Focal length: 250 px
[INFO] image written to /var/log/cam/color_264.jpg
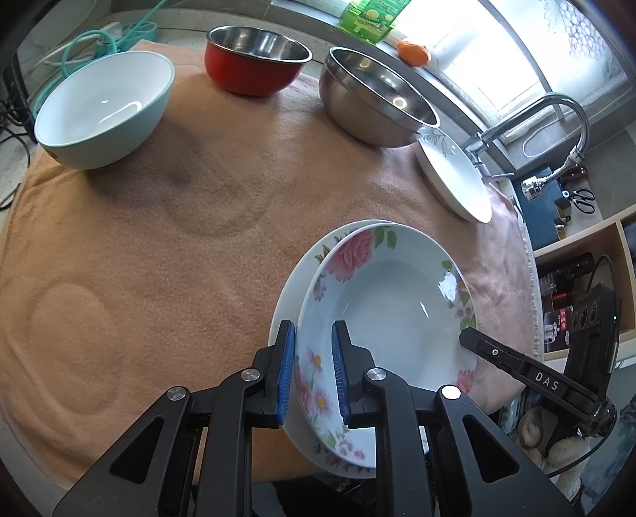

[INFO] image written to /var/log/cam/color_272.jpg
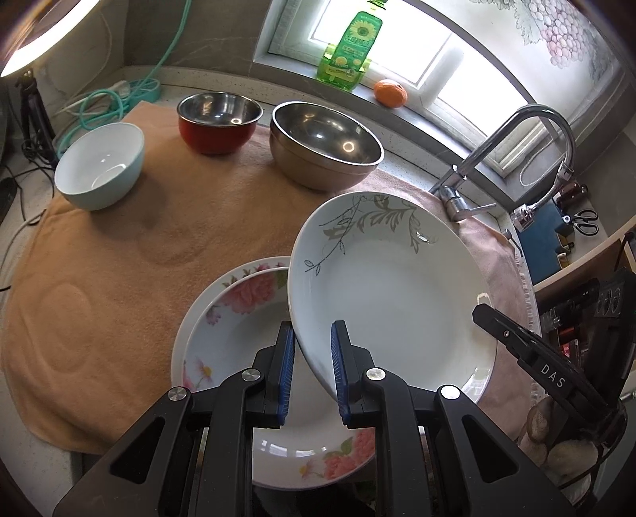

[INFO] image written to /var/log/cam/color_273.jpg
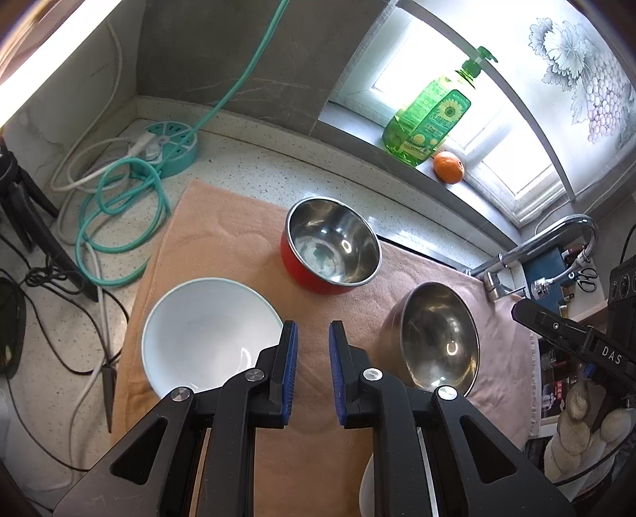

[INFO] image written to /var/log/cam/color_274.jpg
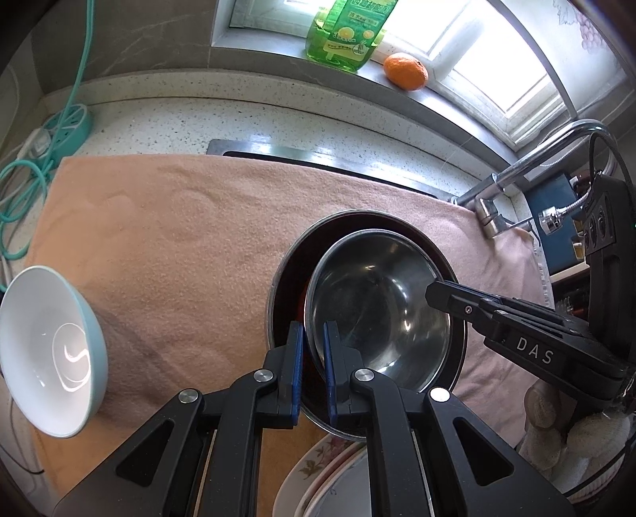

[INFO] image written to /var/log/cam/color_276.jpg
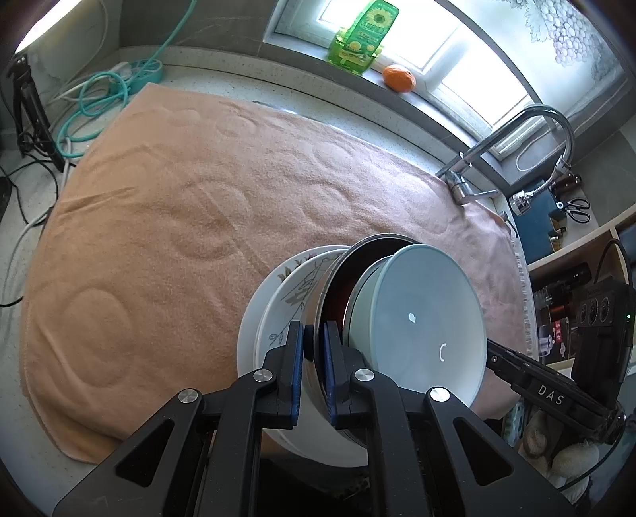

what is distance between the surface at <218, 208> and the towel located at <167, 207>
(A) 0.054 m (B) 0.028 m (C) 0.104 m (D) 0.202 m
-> (A) 0.054 m
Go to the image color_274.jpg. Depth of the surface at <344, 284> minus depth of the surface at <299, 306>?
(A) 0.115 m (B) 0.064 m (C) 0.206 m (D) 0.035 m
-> (D) 0.035 m
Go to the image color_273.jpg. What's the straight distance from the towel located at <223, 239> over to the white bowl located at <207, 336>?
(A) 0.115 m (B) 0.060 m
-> (A) 0.115 m
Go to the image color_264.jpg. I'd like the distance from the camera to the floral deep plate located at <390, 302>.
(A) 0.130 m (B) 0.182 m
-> (B) 0.182 m
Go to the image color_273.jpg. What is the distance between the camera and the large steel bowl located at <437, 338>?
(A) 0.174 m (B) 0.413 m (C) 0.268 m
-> (C) 0.268 m
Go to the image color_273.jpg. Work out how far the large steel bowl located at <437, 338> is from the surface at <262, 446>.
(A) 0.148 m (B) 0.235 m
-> (B) 0.235 m
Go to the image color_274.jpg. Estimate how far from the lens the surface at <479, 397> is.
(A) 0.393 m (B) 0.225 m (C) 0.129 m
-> (B) 0.225 m
